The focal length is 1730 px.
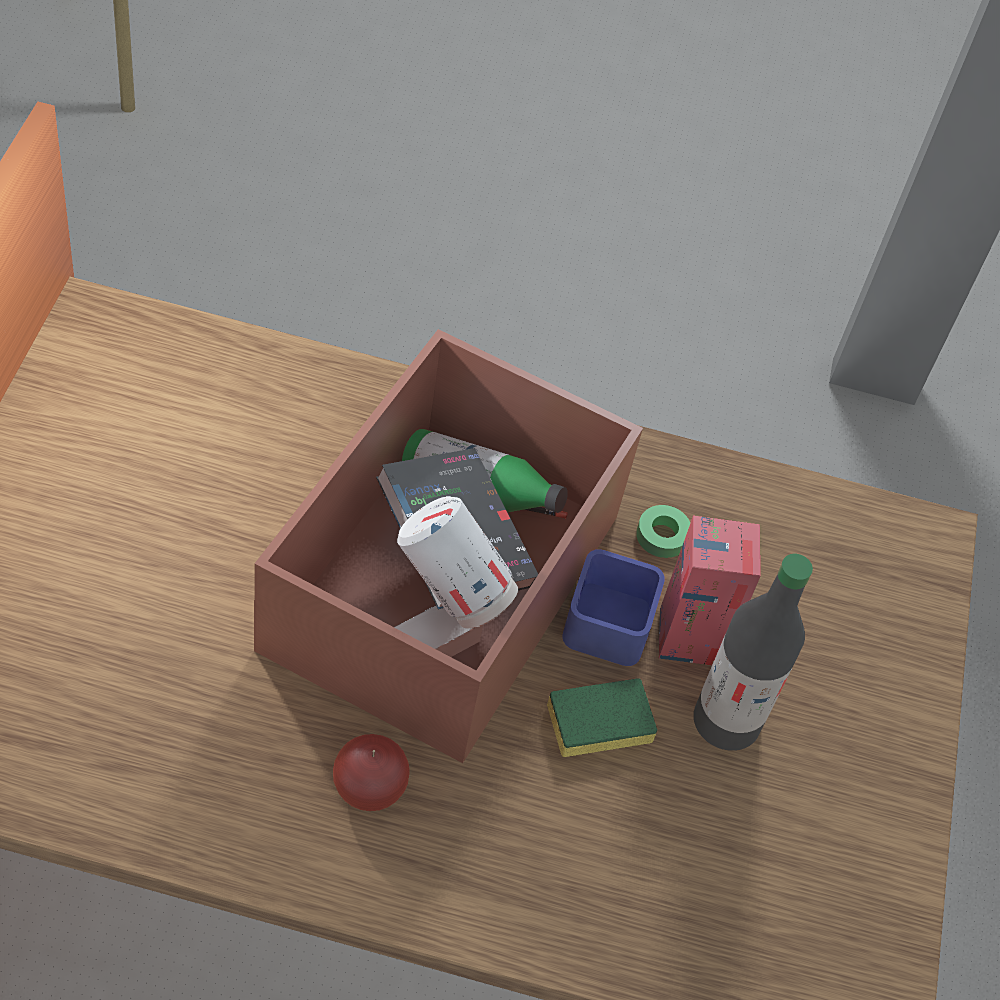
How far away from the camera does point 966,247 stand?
288.8 centimetres

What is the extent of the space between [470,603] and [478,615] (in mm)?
18

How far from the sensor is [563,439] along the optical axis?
77.54 inches

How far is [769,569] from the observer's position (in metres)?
2.021

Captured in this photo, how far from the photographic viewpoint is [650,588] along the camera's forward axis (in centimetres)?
194.9

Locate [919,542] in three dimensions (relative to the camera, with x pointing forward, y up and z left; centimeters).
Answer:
(207.1, -5.1, -50.3)

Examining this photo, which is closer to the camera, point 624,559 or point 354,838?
point 354,838

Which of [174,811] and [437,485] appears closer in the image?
[174,811]

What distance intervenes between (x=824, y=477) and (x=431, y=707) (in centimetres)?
62.8

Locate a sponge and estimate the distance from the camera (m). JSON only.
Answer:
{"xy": [601, 717], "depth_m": 1.845}

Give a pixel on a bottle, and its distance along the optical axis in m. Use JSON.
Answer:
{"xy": [754, 661], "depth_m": 1.728}

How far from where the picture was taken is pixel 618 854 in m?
1.783

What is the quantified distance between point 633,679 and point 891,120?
2185 millimetres

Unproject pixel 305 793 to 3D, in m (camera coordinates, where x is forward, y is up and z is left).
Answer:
(1.782, -0.303, 0.201)

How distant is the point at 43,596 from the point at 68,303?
0.431 meters

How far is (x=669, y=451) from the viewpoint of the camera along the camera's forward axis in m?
2.109

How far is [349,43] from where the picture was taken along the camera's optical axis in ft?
11.910

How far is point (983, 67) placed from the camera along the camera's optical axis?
2610 mm

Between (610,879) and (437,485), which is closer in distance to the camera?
(610,879)
